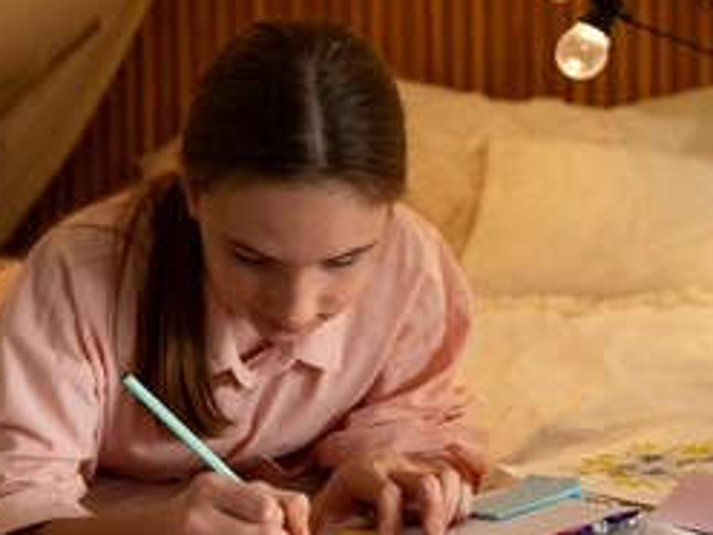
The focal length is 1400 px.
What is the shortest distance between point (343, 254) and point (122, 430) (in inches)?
12.2

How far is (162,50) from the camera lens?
3.08 m

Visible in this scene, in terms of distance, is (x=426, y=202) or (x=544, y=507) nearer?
(x=544, y=507)

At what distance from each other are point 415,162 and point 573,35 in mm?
1168

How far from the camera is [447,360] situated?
1.44 metres

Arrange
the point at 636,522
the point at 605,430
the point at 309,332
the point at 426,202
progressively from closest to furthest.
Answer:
1. the point at 636,522
2. the point at 309,332
3. the point at 605,430
4. the point at 426,202

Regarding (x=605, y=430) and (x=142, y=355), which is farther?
(x=605, y=430)

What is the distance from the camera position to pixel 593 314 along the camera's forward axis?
7.50ft

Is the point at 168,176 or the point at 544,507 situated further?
the point at 168,176

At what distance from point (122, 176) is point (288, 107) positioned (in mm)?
2059

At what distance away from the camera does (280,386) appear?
1.33 meters

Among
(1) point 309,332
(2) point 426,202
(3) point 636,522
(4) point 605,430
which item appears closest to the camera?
(3) point 636,522

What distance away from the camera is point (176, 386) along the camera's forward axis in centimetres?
122

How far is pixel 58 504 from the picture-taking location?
3.60 ft

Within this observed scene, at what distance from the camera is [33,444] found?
113cm

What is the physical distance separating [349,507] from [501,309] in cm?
124

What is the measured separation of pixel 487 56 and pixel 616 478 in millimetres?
1788

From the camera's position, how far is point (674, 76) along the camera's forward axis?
2.88m

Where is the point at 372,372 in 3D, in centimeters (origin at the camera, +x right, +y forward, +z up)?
(2, 138, -10)

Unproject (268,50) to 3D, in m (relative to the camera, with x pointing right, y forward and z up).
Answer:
(-0.07, 1.14, 0.18)

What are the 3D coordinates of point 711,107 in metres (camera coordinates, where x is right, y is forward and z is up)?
(0.70, 2.78, 0.32)

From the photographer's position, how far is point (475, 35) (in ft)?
9.58

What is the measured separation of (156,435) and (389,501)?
33 cm
